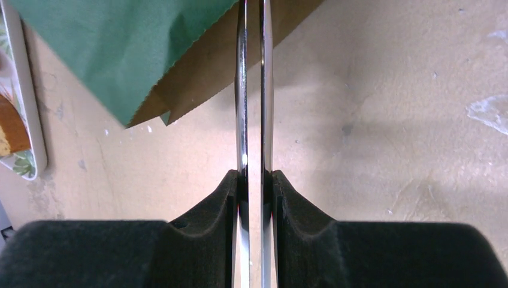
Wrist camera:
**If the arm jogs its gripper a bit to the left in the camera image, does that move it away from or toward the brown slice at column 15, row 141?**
toward

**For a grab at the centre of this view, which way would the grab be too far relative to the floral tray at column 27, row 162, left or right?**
right

